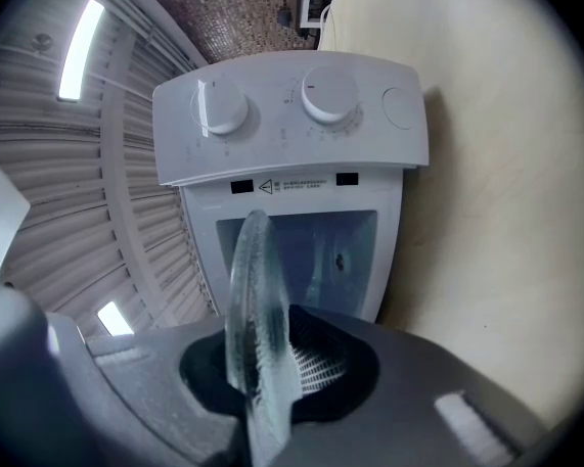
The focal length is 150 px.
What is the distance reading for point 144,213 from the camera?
1608 millimetres

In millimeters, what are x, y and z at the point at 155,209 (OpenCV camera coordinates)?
(-2035, -354, 1818)

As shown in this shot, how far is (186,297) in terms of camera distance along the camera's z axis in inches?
92.98

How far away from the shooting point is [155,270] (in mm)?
1759

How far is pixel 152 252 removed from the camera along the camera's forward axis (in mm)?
1735

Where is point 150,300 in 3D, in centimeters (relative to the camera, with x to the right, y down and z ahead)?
(-176.4, 86.3, 141.2)

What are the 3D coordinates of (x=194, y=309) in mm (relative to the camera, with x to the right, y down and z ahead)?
(-1913, 1518, 2550)

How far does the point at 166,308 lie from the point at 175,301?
593 millimetres

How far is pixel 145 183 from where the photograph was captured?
5.239ft

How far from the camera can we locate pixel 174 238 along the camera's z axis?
2.225 m

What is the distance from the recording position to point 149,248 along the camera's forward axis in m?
1.682

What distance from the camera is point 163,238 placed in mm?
1962

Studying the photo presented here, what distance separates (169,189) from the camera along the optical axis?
2.103m
